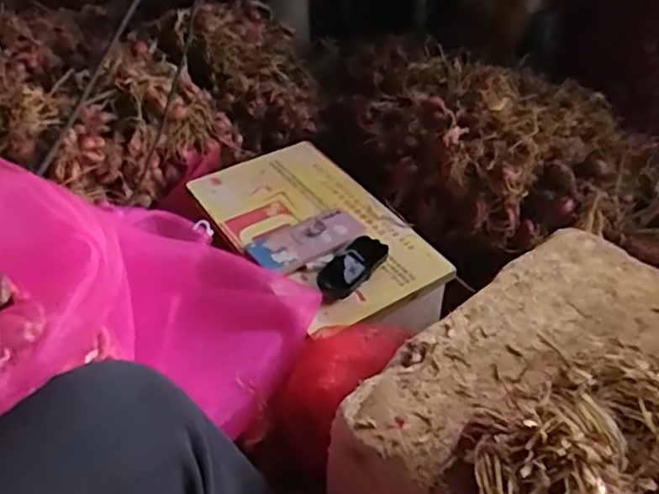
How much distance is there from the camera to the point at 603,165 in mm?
1088

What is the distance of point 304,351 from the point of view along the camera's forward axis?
28.28 inches

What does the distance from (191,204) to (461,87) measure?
0.510 m

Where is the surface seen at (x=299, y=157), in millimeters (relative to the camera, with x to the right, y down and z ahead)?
(-51, -152, 1091)

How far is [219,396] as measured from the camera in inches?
27.80

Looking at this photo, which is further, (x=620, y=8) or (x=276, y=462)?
(x=620, y=8)

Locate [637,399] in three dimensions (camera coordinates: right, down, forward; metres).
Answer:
(0.219, 0.108, 0.457)

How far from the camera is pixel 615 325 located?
0.650 meters

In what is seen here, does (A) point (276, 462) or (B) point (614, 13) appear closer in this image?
(A) point (276, 462)

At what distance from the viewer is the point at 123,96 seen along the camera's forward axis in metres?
1.111

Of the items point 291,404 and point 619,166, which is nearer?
point 291,404

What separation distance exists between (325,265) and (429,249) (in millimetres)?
149

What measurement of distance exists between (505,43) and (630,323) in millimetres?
1118

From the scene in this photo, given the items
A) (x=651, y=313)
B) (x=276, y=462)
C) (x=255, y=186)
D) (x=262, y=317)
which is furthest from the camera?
(x=255, y=186)

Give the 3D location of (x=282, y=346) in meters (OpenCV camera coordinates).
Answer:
(-0.056, 0.118, 0.761)

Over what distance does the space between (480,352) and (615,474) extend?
20.3cm

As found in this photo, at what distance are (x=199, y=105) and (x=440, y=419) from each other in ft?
2.602

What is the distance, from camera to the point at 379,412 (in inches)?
23.12

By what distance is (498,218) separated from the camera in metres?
1.015

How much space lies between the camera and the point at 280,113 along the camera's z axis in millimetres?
1205

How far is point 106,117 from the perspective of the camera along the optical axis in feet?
3.625

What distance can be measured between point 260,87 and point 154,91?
0.244 metres

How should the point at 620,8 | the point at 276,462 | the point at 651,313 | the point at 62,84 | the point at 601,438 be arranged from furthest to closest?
the point at 620,8
the point at 62,84
the point at 276,462
the point at 651,313
the point at 601,438
